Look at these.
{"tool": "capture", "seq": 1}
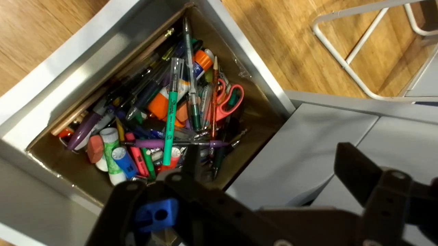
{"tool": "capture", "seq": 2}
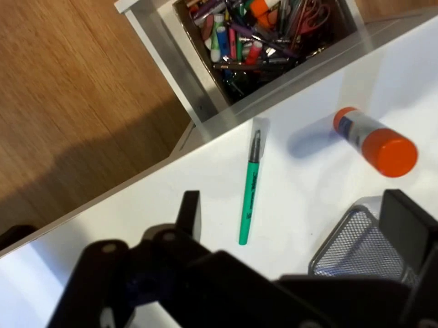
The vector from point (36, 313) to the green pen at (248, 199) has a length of 29.8 cm.
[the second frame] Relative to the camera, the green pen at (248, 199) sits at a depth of 33.2 cm.
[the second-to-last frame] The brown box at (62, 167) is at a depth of 26.4 cm.
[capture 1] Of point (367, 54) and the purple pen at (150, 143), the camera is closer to the purple pen at (150, 143).
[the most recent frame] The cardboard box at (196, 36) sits 58.8 cm from the camera.
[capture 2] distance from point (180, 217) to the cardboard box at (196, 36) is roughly 51.8 cm
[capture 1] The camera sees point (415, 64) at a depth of 114.3 cm.
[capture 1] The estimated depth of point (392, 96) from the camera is 111.9 cm.
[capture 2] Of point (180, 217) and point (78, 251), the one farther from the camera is point (78, 251).
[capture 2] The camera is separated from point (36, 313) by 40.8 cm.
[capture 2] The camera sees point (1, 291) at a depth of 40.2 cm.
